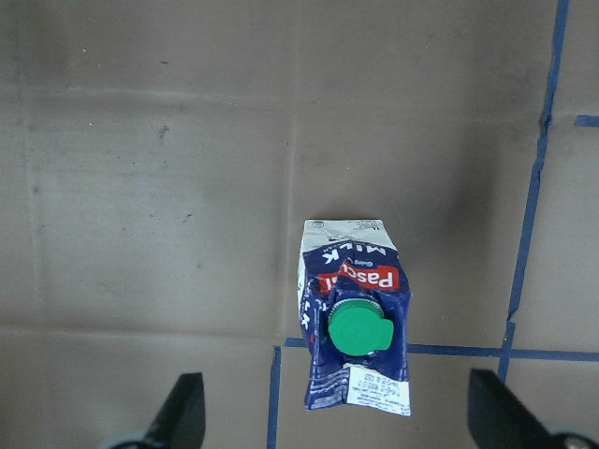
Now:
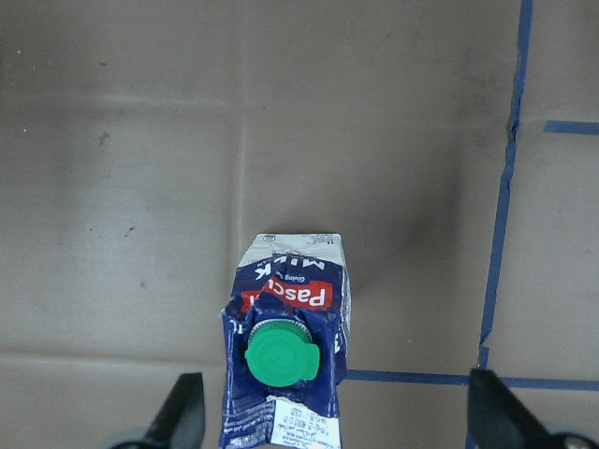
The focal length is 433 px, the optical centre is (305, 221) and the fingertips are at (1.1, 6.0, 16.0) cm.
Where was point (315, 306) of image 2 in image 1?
[385, 287]
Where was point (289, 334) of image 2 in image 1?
[367, 311]
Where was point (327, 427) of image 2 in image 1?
[397, 389]
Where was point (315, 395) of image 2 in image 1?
[387, 362]
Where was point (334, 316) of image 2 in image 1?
[407, 296]
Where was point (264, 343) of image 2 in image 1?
[345, 319]
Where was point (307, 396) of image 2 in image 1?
[379, 363]
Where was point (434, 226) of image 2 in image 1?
[469, 213]
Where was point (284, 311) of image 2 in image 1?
[362, 292]
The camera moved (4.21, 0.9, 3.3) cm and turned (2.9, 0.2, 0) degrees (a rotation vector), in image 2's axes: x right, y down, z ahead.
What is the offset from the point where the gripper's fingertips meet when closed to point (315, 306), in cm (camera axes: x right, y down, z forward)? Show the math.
Match in image 1: (385, 287)
Lens distortion: small
With the camera's turn undone = (385, 287) rotated by (-2.9, -0.2, 0) degrees = (384, 310)
Disparity in x = 384 - 315 = 69 px
Pixels from centre = 384 - 305 = 79 px
Depth = (focal length * move right - pixels from centre * move ahead) / disparity = (433 * 4.21 - 79 * 3.3) / 69 = (1822.93 - 260.7) / 69 = 1562.23 / 69 = 22.6 cm
Right of the camera = (x - centre x) * depth / focal length = (315 - 305) * 22.6 / 433 = 0.5 cm
Down from the camera = (y - centre y) * depth / focal length = (306 - 221) * 22.6 / 433 = 4.4 cm
Offset = (right, down, depth) - fingertips = (0.5, 4.4, 22.6) - (1.1, 6.0, 16.0) = (-0.6, -1.6, 6.6) cm
Is that point where the fingertips would close? no
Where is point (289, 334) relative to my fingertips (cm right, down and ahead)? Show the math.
Match in image 1: (367, 311)
Lens distortion: small
With the camera's turn undone = (367, 311) rotated by (-2.9, -0.2, 0) degrees = (366, 334)
Disparity in x = 366 - 289 = 77 px
Pixels from centre = 366 - 305 = 61 px
Depth = (focal length * move right - pixels from centre * move ahead) / disparity = (433 * 4.21 - 61 * 3.3) / 77 = (1822.93 - 201.3) / 77 = 1621.63 / 77 = 21.1 cm
Right of the camera = (x - centre x) * depth / focal length = (289 - 305) * 21.1 / 433 = -0.8 cm
Down from the camera = (y - centre y) * depth / focal length = (334 - 221) * 21.1 / 433 = 5.5 cm
Offset = (right, down, depth) - fingertips = (-0.8, 5.5, 21.1) - (1.1, 6.0, 16.0) = (-1.9, -0.5, 5.1) cm
Is that point where the fingertips would close? no
